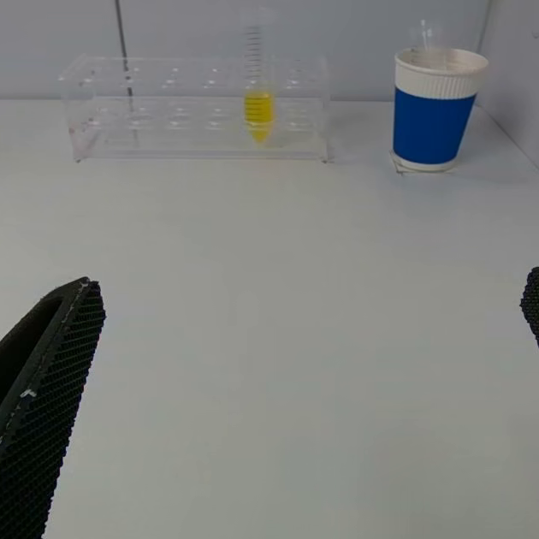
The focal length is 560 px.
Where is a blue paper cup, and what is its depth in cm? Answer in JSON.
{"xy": [439, 74], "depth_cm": 44.1}
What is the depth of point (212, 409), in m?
0.280
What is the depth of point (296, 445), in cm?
26.3
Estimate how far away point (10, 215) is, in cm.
43.4
